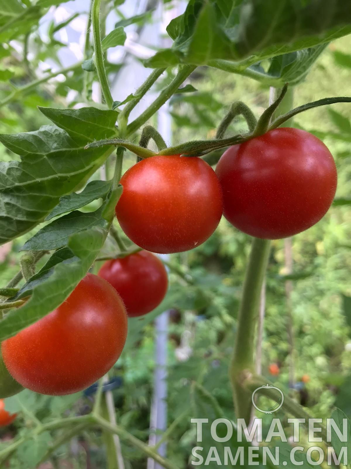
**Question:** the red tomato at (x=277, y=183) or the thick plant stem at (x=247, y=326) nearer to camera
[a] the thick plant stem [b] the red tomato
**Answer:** b

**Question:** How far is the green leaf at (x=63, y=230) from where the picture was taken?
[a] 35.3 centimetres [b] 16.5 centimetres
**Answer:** b

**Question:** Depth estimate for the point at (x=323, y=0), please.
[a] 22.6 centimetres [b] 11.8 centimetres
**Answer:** b

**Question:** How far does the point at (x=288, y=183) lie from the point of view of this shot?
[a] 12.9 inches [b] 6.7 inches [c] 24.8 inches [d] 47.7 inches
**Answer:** b

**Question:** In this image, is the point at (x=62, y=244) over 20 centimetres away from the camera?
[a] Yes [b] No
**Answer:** b

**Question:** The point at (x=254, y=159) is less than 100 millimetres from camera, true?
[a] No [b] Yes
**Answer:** a

